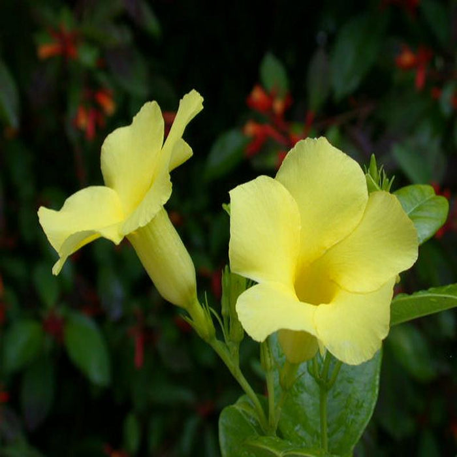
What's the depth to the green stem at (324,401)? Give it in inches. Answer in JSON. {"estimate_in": 15}
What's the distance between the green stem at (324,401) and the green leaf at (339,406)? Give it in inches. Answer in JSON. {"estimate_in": 1}
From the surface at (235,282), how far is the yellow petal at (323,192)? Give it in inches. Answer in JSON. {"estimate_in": 2}
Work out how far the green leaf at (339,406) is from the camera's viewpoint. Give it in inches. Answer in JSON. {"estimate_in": 16}
